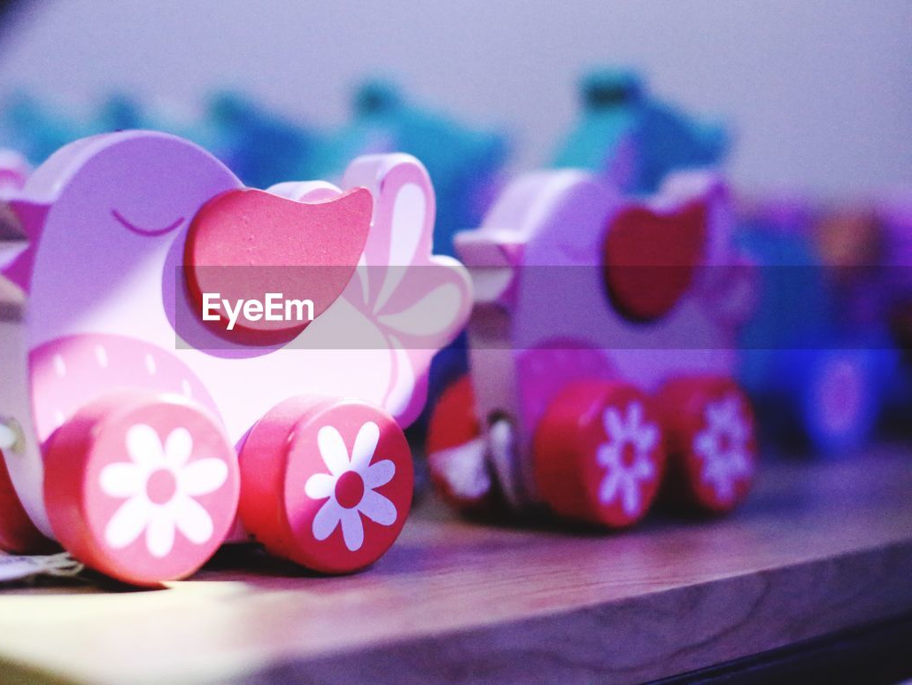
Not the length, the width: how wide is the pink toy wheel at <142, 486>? The pink toy wheel at <142, 486>: about 0.045 m.
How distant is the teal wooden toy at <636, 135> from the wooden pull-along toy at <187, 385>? Estimated: 0.284 m.
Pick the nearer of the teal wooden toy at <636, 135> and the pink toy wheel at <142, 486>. Closer: the pink toy wheel
